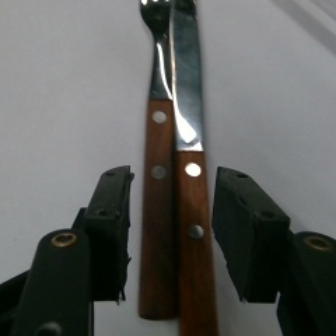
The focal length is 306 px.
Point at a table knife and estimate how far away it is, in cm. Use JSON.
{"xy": [189, 210], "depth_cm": 13.6}
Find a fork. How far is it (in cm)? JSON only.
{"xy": [159, 210], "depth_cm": 13.7}
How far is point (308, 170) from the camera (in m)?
0.14
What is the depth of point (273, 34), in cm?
15.8
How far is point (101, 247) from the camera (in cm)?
7.4
